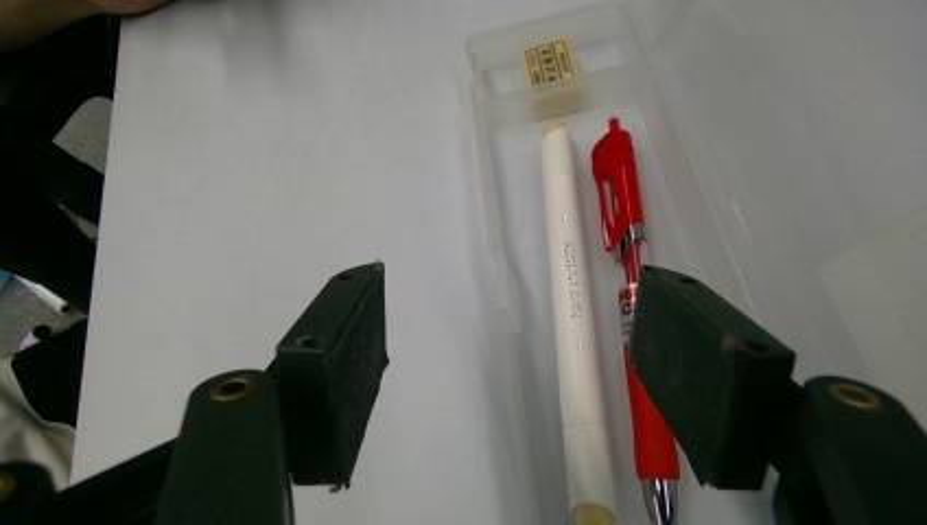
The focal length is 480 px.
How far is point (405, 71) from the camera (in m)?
0.250
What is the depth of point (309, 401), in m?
0.069
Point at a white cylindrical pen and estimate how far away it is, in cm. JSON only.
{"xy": [573, 296], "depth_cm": 15.6}
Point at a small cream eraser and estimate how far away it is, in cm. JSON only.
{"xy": [547, 66], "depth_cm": 20.7}
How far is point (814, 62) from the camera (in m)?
0.191
